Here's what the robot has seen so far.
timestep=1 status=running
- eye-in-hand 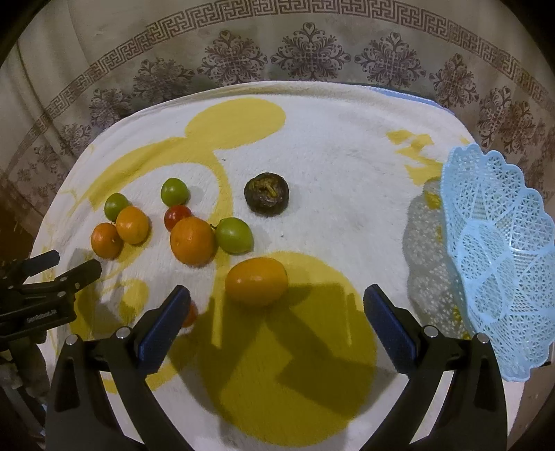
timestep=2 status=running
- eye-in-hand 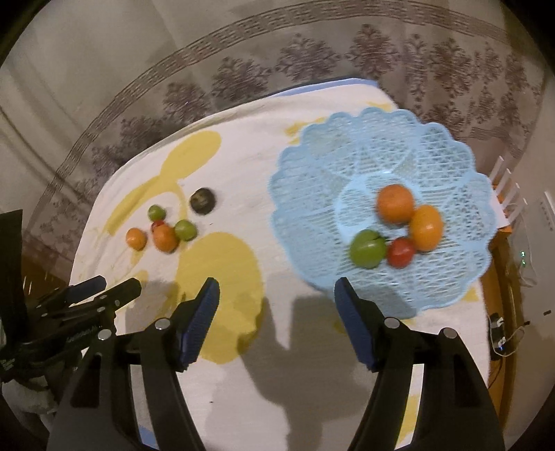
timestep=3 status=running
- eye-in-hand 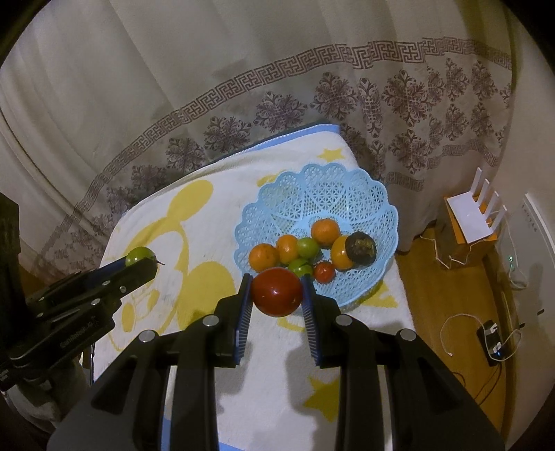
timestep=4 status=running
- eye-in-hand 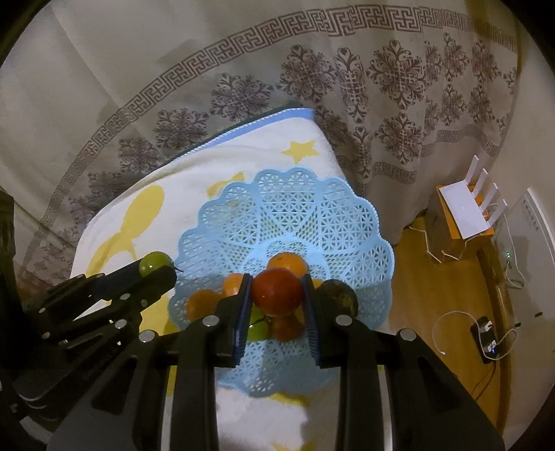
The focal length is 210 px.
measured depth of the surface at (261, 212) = 24.6 cm
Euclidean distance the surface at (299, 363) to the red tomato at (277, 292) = 10.0 cm
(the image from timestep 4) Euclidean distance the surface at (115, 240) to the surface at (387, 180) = 70.9 cm
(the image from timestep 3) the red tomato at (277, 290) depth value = 10.6 cm
